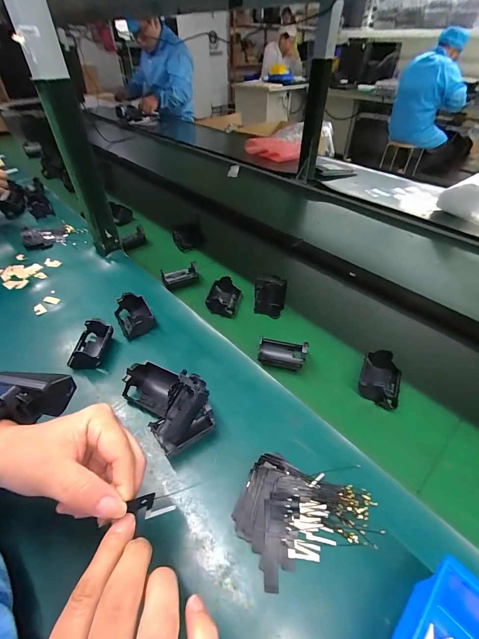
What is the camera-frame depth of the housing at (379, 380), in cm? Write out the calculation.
Opposite edges: (386, 350), (386, 410)
True span across the view ≈ 8.3 cm
Apparent span = 410 − 350 = 60 px
Focal length ≈ 290 px
Distance = focal length × true span / apparent span = 290 × 8.3 / 60 = 40.1 cm
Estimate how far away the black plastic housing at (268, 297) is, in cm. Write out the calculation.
Opposite edges: (272, 276), (272, 318)
True span across the view ≈ 7.4 cm
Apparent span = 318 − 276 = 42 px
Distance = focal length × true span / apparent span = 290 × 7.4 / 42 = 51.1 cm
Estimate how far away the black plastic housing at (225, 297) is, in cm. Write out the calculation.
Opposite edges: (229, 277), (214, 314)
True span across the view ≈ 7.4 cm
Apparent span = √((229 − 214)² + (314 − 277)²) = 40 px
Distance = focal length × true span / apparent span = 290 × 7.4 / 40 = 53.6 cm
